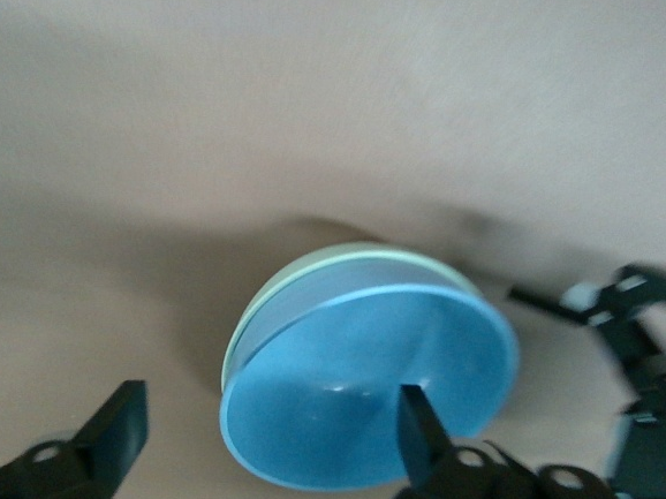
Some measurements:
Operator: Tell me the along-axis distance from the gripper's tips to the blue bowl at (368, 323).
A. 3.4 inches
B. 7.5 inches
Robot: A
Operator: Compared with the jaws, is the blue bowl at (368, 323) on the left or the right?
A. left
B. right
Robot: B
